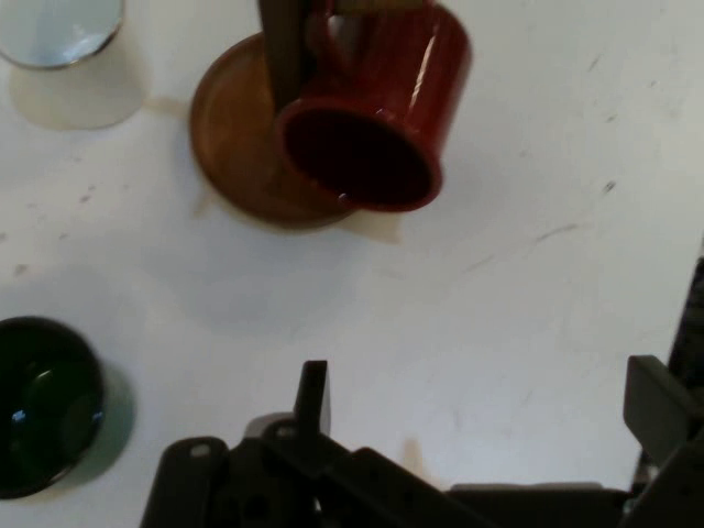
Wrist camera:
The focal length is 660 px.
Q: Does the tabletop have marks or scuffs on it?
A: Yes, there are several dark marks and scuffs on the tabletop.
Q: Where along the depth axis is the red mug @ (378, 111), counting from the camera?
A: Approximately 0.334m
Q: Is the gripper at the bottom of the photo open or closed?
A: Open, with its fingers apart
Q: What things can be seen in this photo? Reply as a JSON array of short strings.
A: ["red mug", "wooden stand with a round base", "dark green cup", "white cup", "black gripper", "white table"]
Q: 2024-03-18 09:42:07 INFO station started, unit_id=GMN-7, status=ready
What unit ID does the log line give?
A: The unit ID in the log line is GMN-7.
